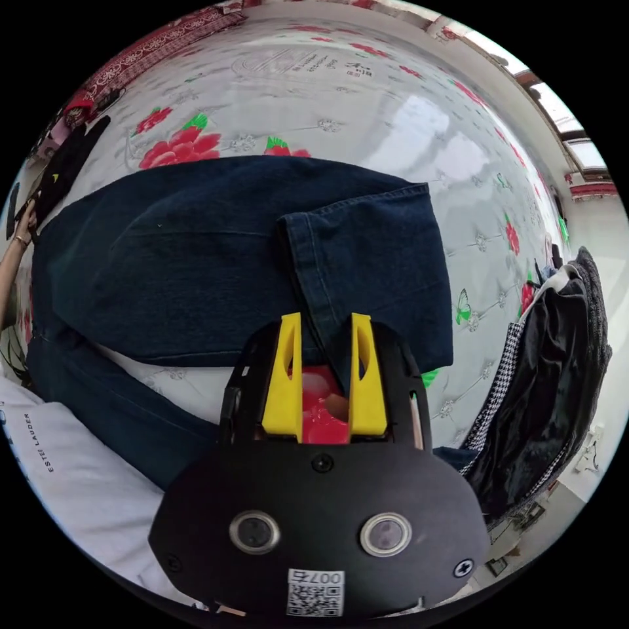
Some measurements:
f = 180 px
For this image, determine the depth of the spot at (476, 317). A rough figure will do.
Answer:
Around 28 cm.
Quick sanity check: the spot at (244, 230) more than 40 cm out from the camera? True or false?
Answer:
False.
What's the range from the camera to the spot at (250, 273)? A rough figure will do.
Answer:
Around 20 cm.
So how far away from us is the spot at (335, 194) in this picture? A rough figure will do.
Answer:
Around 20 cm.
